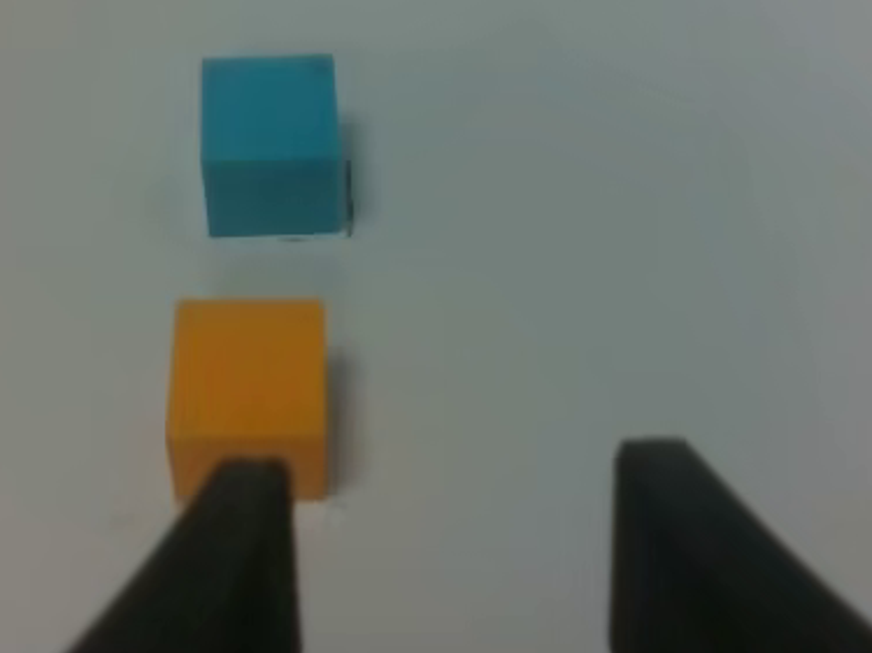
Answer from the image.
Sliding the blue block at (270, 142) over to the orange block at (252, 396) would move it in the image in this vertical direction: down.
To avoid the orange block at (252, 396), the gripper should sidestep right.
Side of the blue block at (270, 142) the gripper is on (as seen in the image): right
